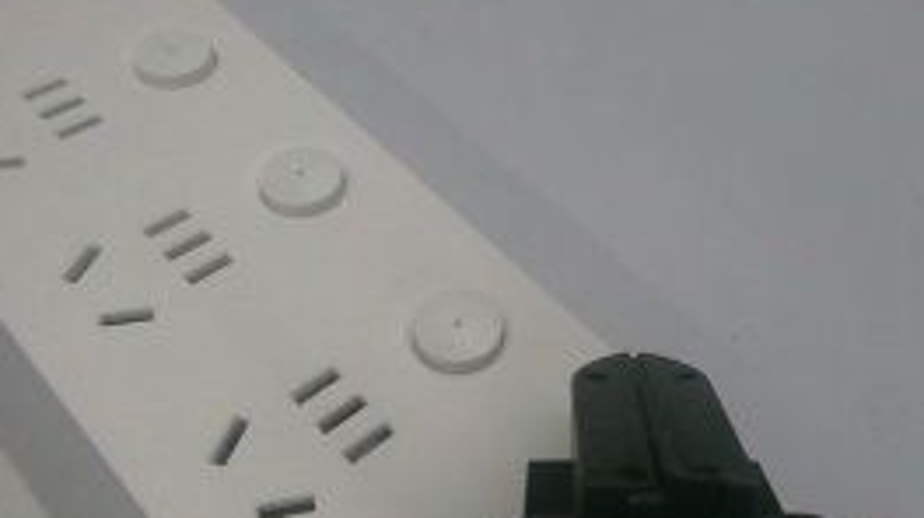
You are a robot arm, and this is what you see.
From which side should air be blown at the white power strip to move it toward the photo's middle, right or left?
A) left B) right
A
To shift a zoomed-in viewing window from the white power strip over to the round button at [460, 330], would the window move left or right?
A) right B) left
A
